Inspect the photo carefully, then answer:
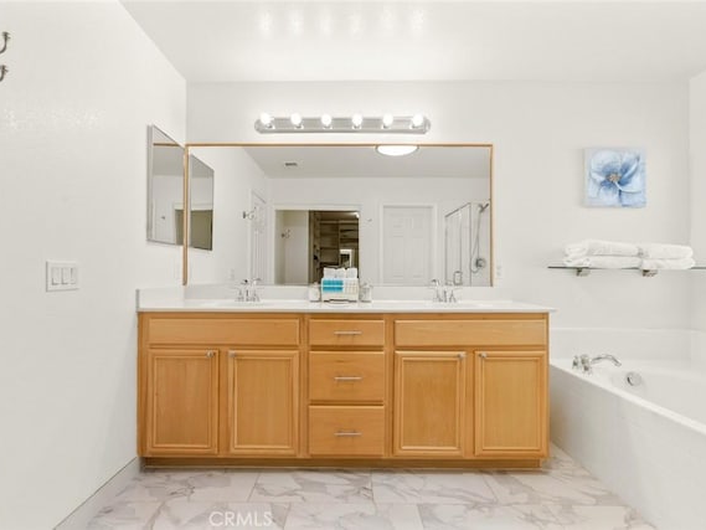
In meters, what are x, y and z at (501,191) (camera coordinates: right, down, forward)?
(0.93, -0.46, 2.94)

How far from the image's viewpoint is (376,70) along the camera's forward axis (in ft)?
9.01

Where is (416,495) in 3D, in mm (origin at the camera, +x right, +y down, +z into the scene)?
(286, 1043, 2121)

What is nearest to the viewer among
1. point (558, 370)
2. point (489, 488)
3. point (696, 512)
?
point (696, 512)

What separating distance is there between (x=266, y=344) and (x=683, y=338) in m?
2.56

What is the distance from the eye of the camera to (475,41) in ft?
7.94

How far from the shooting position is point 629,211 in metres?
2.97

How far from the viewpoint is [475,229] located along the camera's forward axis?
2.91 m

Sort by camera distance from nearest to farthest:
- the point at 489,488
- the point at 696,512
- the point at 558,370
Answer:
the point at 696,512 < the point at 489,488 < the point at 558,370

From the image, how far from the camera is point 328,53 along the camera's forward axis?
2556 millimetres

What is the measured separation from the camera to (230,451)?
89.9 inches

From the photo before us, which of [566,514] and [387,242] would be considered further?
[387,242]

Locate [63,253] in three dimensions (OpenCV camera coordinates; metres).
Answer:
(-1.05, -0.04, 1.68)

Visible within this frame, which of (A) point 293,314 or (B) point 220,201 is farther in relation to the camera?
(B) point 220,201

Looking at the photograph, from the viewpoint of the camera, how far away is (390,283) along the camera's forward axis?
2.92 m

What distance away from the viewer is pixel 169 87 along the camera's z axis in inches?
105

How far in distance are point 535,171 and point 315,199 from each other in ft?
4.54

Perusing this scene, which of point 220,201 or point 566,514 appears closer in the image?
point 566,514

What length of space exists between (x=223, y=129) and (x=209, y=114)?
5.2 inches

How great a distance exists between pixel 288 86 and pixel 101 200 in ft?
4.79

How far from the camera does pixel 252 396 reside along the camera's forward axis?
2297 mm

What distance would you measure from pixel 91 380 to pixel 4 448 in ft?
1.59

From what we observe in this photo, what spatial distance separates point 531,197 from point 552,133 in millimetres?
425
